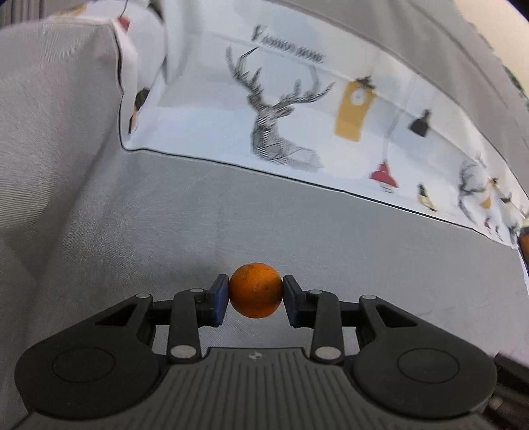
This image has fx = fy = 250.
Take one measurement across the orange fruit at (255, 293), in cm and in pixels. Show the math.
True size: about 3.2 cm
Edges: (255, 262), (255, 318)
Size in pixels = 318 - 262 = 56 px
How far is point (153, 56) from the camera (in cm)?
26.8
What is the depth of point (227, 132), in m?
0.36
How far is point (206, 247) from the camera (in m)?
0.26
